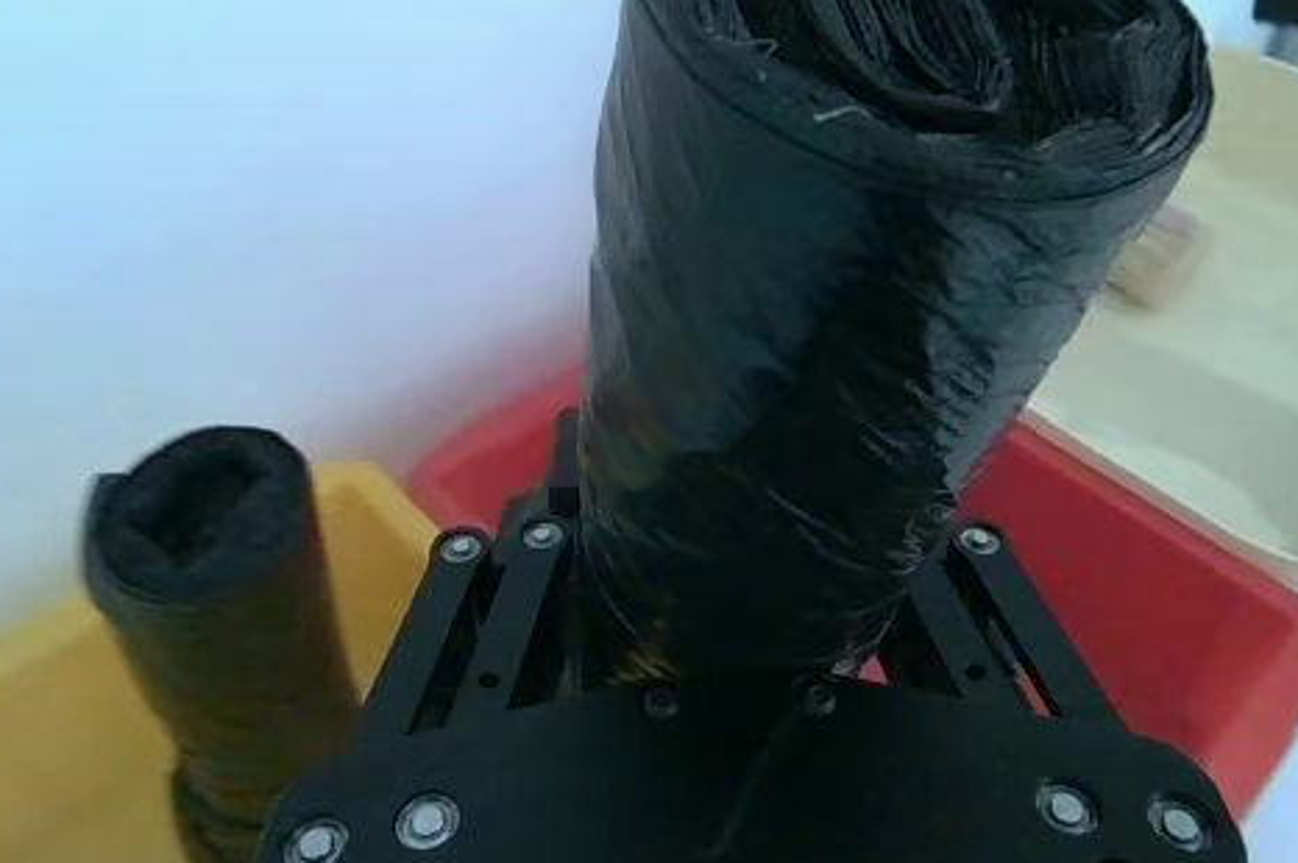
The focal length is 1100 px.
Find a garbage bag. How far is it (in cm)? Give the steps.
Pixel: (906, 96)
Edges: (597, 239), (1086, 303)
Apparent span = √((1086 - 597)² + (303 - 239)²) = 493 px
Physical span ≈ 4.2 cm
Depth = focal length · physical span / apparent span = 1100 · 4.2 / 493 = 9.4 cm
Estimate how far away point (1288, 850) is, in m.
0.36
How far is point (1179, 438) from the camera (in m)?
0.49
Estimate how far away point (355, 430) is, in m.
0.39
